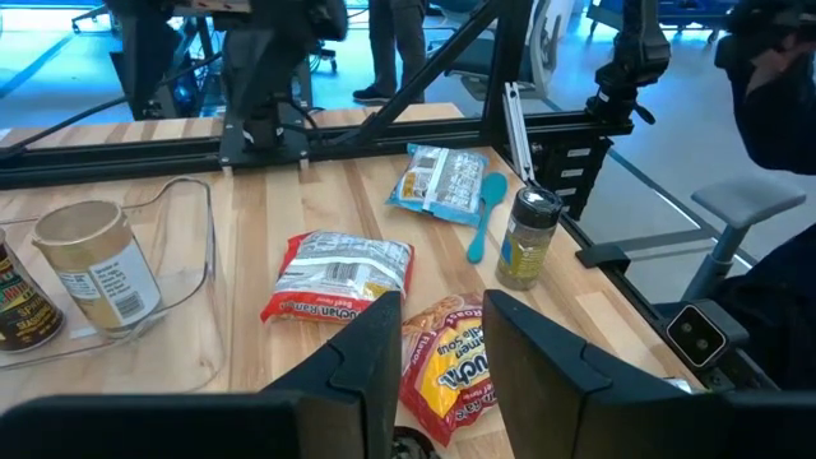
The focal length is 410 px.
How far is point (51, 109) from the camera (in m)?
2.618
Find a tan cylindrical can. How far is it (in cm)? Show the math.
Position in the image: (86, 242)
Edges: (64, 208), (143, 317)
Span in the image = √((143 − 64)² + (317 − 208)²) = 135 px
Real span ≈ 10.9 cm
Distance from the camera = focal length × real span / span in the image = 410 × 10.9 / 135 = 33.1 cm
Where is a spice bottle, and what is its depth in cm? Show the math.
Position in the image: (537, 204)
Edges: (506, 231), (547, 245)
Span in the image = √((547 − 506)² + (245 − 231)²) = 43 px
Real span ≈ 4.1 cm
Distance from the camera = focal length × real span / span in the image = 410 × 4.1 / 43 = 39.1 cm
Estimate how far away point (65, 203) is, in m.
0.516
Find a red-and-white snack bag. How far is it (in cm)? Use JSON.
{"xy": [446, 386], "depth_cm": 29.9}
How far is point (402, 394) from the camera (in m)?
0.320
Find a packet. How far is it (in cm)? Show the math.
Position in the image: (437, 189)
Edges: (404, 172), (480, 191)
Span in the image = √((480 − 404)² + (191 − 172)²) = 78 px
Real span ≈ 10.2 cm
Distance from the camera = focal length × real span / span in the image = 410 × 10.2 / 78 = 53.6 cm
